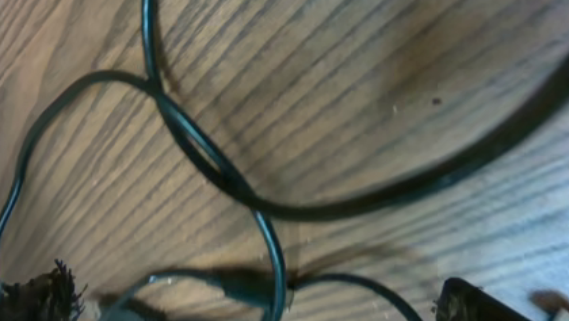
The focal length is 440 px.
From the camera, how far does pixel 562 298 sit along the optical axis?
14.9 cm

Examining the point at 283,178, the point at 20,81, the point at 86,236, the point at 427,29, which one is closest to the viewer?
the point at 427,29

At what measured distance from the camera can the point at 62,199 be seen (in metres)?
0.21

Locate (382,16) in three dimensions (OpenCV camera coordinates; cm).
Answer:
(3.0, -4.4, 13.3)

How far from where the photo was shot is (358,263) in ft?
0.56

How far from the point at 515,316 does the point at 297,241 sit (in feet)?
0.34

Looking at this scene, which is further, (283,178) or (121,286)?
(121,286)

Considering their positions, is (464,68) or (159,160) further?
(159,160)

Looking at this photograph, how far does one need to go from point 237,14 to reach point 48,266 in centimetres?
18.4

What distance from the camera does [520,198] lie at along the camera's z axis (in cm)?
14.1

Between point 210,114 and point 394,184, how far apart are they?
0.07 metres

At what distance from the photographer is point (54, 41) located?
17.9cm

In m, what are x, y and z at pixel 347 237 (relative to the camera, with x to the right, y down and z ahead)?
(0.023, 0.029, 0.167)

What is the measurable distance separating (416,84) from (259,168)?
0.07m

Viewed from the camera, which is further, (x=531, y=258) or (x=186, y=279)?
(x=186, y=279)

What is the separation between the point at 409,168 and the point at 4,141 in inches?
7.68

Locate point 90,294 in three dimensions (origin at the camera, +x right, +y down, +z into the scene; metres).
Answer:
(-0.106, 0.073, 0.236)

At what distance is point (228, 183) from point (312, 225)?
0.119 ft

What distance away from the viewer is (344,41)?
0.14 metres

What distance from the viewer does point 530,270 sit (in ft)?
0.49

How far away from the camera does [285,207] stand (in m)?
0.17

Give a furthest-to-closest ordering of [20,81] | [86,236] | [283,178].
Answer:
[86,236], [20,81], [283,178]

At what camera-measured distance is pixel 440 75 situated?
5.28 inches
